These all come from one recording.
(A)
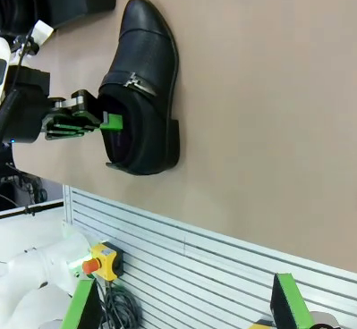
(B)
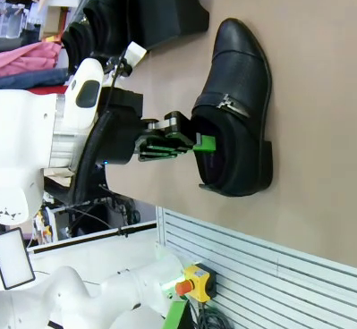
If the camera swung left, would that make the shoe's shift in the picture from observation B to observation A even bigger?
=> No
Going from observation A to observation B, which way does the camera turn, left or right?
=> Left
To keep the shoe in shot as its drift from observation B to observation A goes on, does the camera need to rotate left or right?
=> Left
